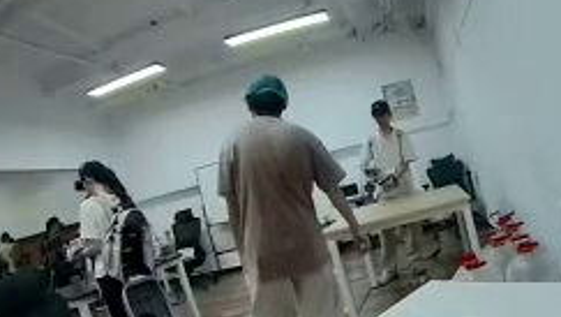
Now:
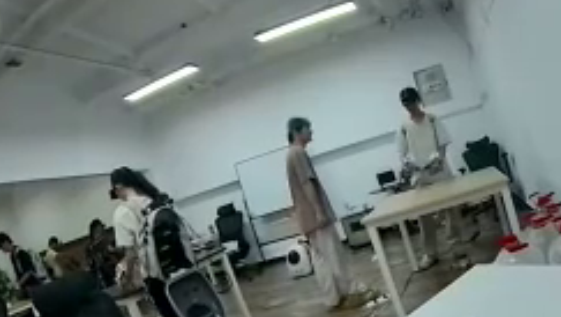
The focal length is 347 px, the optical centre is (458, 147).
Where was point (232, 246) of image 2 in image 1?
[188, 253]
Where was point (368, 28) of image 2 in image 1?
[339, 40]
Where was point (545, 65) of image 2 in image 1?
[511, 88]
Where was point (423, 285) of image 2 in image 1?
[381, 300]
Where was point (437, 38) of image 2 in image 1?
[407, 54]
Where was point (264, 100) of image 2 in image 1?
[228, 105]
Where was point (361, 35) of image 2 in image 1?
[331, 46]
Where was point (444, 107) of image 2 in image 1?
[411, 123]
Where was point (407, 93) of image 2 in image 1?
[378, 106]
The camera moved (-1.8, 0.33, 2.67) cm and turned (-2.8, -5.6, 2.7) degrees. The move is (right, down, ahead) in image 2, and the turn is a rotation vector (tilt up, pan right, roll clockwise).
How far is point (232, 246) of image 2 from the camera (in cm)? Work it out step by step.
Match in image 1: (188, 253)
Lens distortion: too large to triangulate
Depth by eye ≈ 468.1 cm
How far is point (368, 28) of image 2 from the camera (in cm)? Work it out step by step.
Match in image 1: (339, 40)
Lens distortion: small
With the camera's turn undone = (339, 40) rotated by (2.8, 5.6, -2.7) degrees = (369, 29)
Disparity in x = 369 - 368 = 1 px, too small to triangulate
Depth by eye ≈ 520.3 cm
